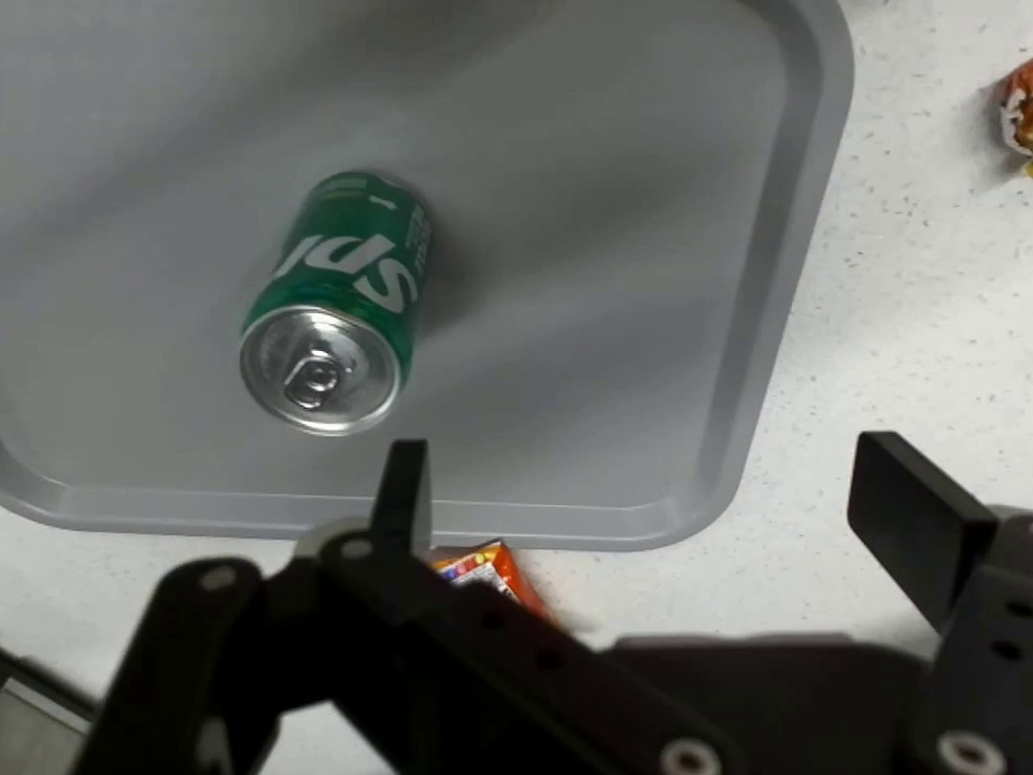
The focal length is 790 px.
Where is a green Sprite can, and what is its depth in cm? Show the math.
Location: (326, 351)
Edge pixels: (274, 269), (413, 338)
Apparent span = sqrt((413 - 274)**2 + (338 - 269)**2) = 155 px
Actual span ~ 5.2 cm
Distance = focal length * actual span / apparent span = 790 * 5.2 / 155 = 26.5 cm
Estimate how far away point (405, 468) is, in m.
0.143
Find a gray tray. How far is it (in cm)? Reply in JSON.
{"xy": [68, 149], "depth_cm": 32.5}
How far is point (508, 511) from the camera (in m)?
0.442
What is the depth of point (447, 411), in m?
0.404
